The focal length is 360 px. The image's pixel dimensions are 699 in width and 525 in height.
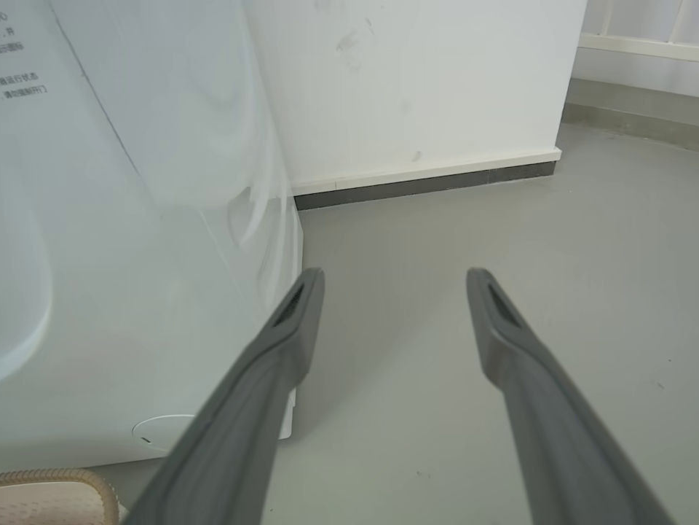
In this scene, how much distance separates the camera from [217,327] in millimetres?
333

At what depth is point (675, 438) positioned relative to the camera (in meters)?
0.430

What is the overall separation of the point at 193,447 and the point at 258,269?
0.409m

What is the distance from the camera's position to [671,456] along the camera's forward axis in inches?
16.34

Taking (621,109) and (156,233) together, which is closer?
(156,233)

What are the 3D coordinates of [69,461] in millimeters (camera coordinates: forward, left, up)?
(483, 355, -252)

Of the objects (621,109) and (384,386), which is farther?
(621,109)

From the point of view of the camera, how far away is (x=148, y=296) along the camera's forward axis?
11.77 inches

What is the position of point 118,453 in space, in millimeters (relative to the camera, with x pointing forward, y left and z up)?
(480, 291, -242)

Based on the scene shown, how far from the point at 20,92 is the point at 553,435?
0.900ft

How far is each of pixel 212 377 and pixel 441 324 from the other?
393 mm

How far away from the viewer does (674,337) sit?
0.537 meters

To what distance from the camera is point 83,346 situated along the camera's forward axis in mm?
332

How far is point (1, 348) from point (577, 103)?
1.477 m

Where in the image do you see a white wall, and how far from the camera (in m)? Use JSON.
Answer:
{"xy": [422, 81], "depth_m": 0.778}

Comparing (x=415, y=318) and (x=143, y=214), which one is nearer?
(x=143, y=214)

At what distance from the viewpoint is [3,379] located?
14.01 inches

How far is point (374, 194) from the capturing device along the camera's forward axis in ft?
3.145
